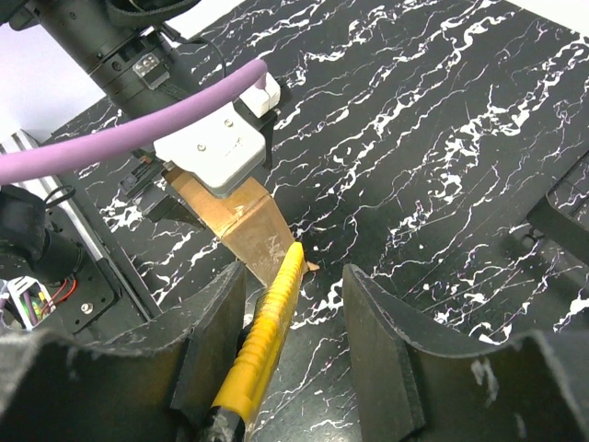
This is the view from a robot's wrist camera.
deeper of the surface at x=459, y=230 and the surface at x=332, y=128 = surface at x=332, y=128
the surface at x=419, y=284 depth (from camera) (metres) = 0.411
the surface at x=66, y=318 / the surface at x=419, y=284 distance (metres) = 0.439
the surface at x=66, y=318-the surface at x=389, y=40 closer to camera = surface at x=66, y=318
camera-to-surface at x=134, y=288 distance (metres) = 0.470
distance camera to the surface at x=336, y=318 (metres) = 0.089
